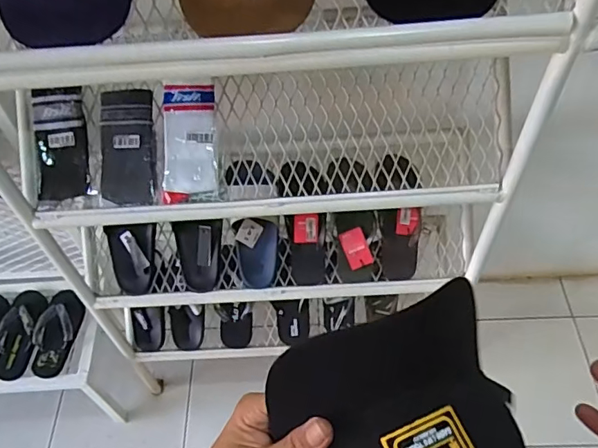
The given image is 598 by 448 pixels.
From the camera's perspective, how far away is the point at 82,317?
1.35 meters

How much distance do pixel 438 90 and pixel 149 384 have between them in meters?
1.16

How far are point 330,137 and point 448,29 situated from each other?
0.28 m

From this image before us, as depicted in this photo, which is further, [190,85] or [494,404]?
[190,85]

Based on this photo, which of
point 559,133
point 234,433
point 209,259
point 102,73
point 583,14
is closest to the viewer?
point 234,433

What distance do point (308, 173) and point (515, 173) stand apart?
33.7cm

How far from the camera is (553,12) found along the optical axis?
669 mm

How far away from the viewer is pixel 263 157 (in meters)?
0.92

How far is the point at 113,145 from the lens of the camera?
2.961 ft

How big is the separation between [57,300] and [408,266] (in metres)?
0.94

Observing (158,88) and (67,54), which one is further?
(158,88)

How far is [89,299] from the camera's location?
43.96 inches

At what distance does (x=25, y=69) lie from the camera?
0.72m

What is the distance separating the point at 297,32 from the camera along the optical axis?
0.68 m

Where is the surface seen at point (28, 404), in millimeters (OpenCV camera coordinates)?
(-852, 569, 1559)

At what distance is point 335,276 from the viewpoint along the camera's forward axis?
3.689ft

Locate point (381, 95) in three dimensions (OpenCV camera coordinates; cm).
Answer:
(13.9, -21.4, 91.7)

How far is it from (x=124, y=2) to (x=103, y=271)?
2.244 feet

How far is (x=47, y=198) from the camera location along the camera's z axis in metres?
0.92

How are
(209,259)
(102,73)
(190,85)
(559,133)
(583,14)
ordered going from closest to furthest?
1. (583,14)
2. (102,73)
3. (190,85)
4. (209,259)
5. (559,133)

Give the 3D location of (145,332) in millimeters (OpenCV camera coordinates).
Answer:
(-403, 287, 1330)

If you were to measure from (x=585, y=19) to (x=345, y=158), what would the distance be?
0.39 metres

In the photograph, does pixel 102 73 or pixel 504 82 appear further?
pixel 504 82
